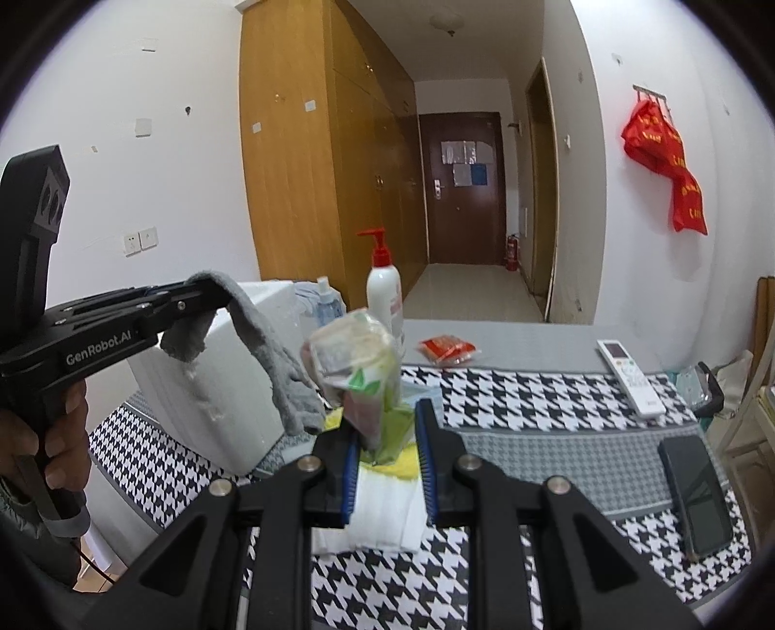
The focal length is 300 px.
Question: An arrow drawn on the photo from the green-and-white plastic packet at (351,357) to the white remote control points which way horizontally, left or right?
Answer: right

Question: For a grab at the centre of this view, which way should the robot correct to get the white remote control, left or right?
Answer: right

